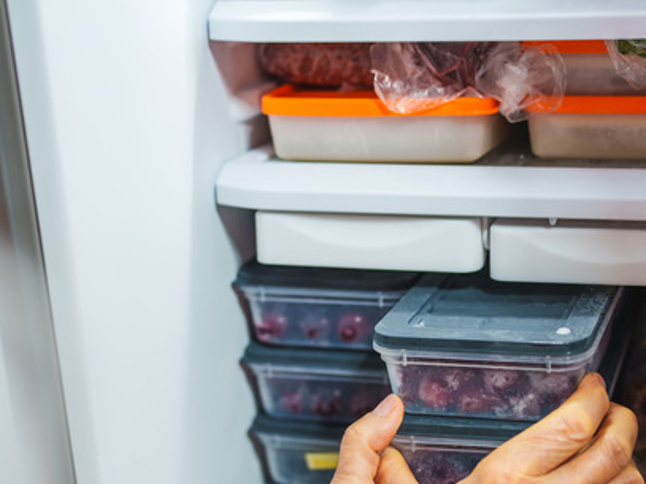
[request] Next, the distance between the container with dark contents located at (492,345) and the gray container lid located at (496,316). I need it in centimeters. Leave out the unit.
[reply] 3.9
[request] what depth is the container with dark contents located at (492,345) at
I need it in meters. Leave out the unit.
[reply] 0.719
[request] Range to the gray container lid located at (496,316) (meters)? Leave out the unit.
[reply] 0.754
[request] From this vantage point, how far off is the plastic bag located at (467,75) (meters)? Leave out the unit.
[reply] 0.795
